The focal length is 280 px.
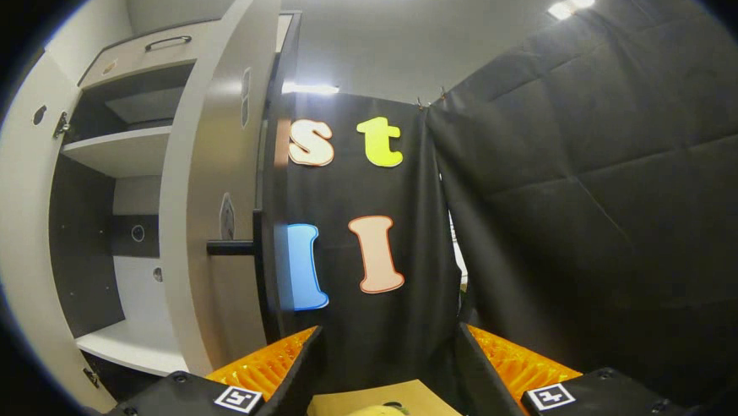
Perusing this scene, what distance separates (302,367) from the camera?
4.11 inches

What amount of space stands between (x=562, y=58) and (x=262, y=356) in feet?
3.081

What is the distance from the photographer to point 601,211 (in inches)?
17.79

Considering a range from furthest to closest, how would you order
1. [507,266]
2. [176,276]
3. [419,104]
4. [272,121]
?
[419,104] → [507,266] → [272,121] → [176,276]

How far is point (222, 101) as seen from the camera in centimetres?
14.7

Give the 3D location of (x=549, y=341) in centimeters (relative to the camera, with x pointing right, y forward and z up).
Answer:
(50.0, 53.6, -42.6)

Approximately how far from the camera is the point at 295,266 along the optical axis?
0.754 m

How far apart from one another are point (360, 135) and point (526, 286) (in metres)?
0.869

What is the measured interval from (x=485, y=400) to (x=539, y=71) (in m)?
0.913

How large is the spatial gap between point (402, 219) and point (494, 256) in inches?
14.70

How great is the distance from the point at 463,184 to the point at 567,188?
0.436 meters

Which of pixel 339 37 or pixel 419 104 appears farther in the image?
pixel 339 37

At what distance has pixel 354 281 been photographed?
871 mm

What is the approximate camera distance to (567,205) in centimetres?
54.8

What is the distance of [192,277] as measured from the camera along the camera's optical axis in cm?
10.0

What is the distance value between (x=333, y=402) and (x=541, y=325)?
0.714 meters

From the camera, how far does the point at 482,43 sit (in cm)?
144.7

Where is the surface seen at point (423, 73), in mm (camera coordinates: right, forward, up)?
(358, 1605, 1050)

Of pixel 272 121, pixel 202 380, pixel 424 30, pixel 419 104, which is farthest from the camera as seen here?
pixel 424 30

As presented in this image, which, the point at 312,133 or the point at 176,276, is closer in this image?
the point at 176,276

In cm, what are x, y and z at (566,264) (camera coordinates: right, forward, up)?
(50.5, 53.8, -16.3)

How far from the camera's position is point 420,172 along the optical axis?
108.2 centimetres

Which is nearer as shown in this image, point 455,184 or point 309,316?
point 309,316
